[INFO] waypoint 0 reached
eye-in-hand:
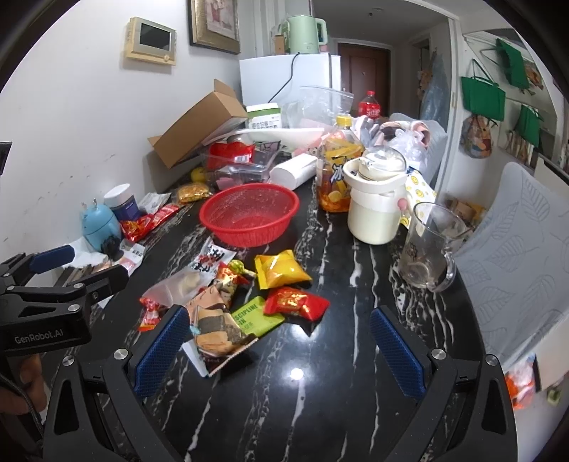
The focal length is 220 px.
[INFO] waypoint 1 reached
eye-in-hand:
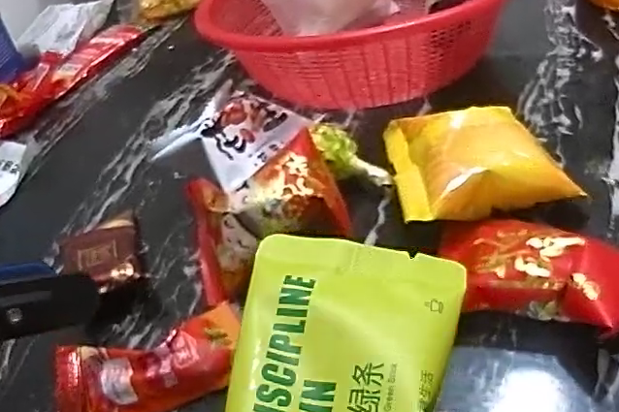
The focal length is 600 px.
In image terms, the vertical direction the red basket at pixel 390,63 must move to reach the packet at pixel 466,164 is down.
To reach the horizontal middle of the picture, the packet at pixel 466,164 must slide left.
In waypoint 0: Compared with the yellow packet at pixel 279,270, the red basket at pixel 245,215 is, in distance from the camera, farther.
